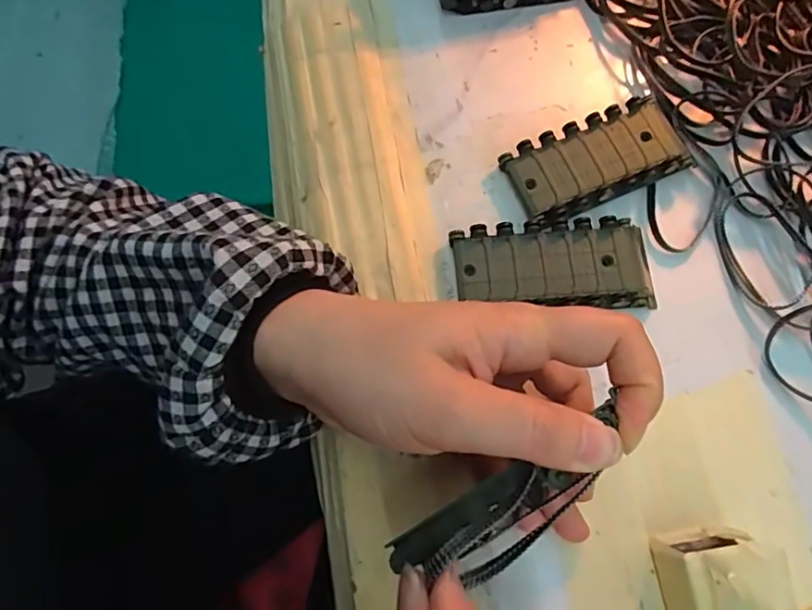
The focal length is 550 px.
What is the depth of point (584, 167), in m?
0.272
